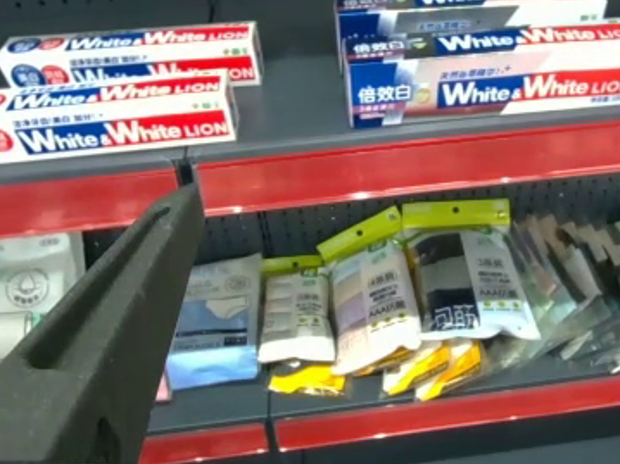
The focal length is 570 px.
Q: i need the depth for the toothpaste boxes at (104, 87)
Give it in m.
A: 0.438 metres
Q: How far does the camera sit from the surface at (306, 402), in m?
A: 0.742 metres
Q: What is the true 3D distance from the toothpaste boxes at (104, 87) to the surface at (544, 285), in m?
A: 0.590 metres
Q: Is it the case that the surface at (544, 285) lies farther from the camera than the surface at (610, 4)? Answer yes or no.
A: yes
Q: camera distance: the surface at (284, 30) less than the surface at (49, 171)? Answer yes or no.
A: no
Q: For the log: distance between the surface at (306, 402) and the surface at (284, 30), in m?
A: 0.455 metres
